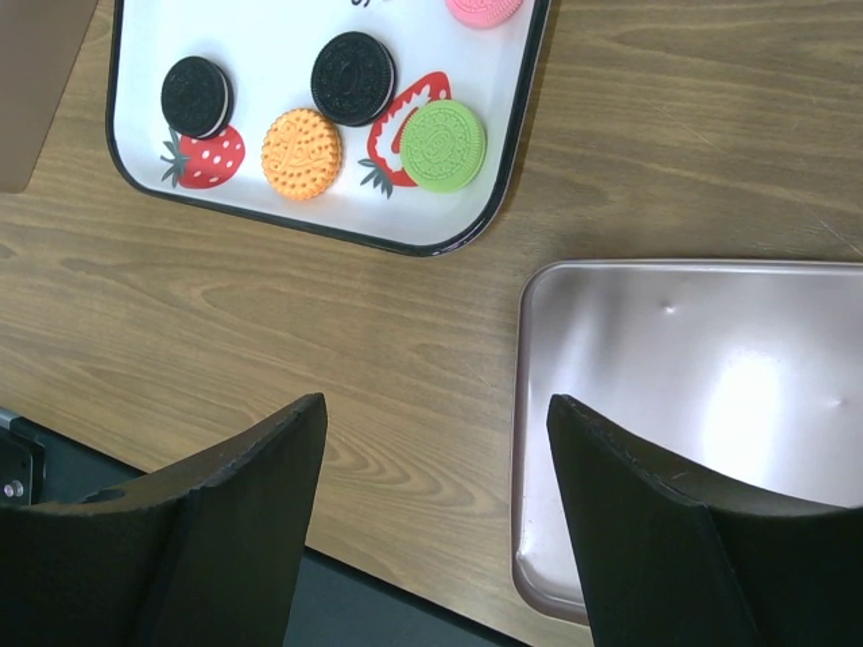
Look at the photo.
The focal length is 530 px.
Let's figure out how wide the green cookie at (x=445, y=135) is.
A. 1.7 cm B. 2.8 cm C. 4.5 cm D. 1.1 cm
C
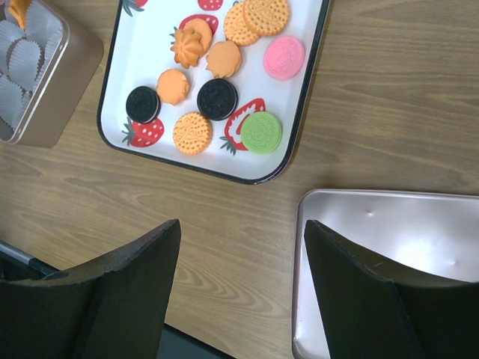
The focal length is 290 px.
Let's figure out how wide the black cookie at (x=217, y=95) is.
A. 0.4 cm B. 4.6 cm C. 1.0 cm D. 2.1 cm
B
